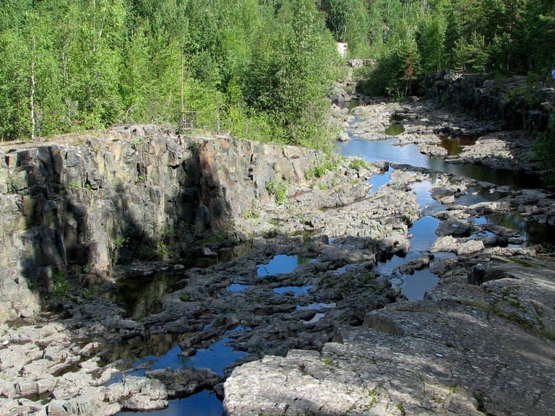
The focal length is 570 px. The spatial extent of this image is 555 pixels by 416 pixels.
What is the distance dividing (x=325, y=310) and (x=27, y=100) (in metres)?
20.2

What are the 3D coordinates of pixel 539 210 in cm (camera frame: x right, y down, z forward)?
(1631, 15, 3513)

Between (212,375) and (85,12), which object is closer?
(212,375)

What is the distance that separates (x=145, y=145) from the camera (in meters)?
30.0

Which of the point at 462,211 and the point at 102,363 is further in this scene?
the point at 462,211

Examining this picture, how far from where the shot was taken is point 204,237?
31051mm

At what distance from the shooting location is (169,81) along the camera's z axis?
43.5 meters

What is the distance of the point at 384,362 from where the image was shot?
36.6 ft

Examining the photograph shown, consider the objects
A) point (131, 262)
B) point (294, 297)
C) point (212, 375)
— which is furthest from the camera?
point (131, 262)

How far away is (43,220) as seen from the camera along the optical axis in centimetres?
2391

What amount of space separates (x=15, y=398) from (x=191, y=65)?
42304 mm

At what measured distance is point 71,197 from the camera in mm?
25255

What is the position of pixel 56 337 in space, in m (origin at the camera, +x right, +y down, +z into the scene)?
(-7.68, 4.49, 19.94)

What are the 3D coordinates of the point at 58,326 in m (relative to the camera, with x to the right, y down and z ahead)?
(-7.93, 4.26, 20.78)

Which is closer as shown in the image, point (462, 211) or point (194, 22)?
point (462, 211)

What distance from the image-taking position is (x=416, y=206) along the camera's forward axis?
122 ft

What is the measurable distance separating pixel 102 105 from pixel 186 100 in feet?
26.7

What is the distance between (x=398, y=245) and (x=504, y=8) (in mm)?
55258

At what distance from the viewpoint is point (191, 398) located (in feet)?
55.4

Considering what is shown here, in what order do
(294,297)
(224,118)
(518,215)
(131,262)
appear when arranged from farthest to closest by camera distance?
1. (224,118)
2. (518,215)
3. (131,262)
4. (294,297)

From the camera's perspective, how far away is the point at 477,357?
1143 centimetres

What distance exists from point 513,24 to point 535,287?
217 feet

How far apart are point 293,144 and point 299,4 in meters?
26.3
